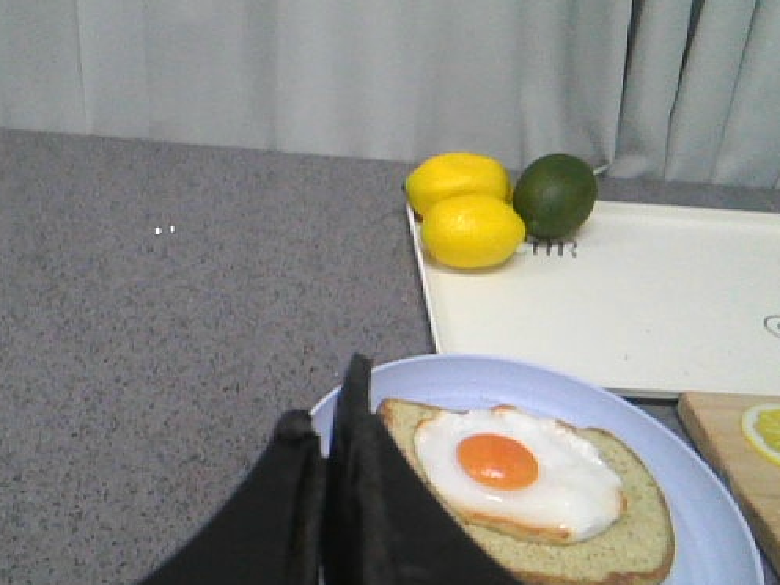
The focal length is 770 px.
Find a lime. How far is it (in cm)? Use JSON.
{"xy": [555, 186], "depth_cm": 62.7}
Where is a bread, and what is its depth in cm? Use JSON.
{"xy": [618, 563], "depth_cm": 35.8}
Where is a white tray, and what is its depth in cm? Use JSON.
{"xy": [664, 302], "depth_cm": 59.2}
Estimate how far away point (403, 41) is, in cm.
71.9
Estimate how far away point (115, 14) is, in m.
0.697
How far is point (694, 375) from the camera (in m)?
0.517
